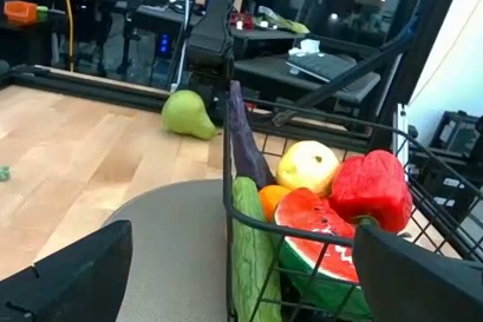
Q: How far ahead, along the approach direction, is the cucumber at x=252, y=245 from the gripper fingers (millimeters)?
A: I'd say 184 millimeters.
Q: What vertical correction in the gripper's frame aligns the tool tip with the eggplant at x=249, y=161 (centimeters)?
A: The TCP, moving up or down in gripper coordinates to center on the eggplant at x=249, y=161, needs to go 8.0 centimeters down.
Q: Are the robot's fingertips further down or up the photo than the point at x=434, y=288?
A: The robot's fingertips are further up in the photo.
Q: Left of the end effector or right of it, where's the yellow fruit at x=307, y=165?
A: Right!
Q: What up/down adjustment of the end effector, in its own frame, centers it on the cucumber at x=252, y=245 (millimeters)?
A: The TCP, moving up or down in the end effector's frame to center on the cucumber at x=252, y=245, needs to go 110 millimeters down.
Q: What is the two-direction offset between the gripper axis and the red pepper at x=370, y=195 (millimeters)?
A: The sideways and vertical offset from the gripper's axis to the red pepper at x=370, y=195 is 145 millimeters right and 90 millimeters down.
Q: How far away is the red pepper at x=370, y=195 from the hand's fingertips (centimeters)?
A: That's about 29.9 centimeters.
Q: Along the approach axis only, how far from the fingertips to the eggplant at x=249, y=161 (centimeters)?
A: Something like 32.2 centimeters.
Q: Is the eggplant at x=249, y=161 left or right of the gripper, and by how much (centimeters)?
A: That's 3.4 centimeters right.
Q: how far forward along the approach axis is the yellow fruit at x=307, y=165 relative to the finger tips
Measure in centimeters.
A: Estimated 30.8 centimeters.
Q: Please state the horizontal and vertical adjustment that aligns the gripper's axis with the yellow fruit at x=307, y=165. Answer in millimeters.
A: Move the gripper 98 millimeters right and 81 millimeters down.
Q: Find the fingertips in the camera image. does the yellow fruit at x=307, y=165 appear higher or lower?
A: In the camera image, the yellow fruit at x=307, y=165 appears higher than the fingertips.
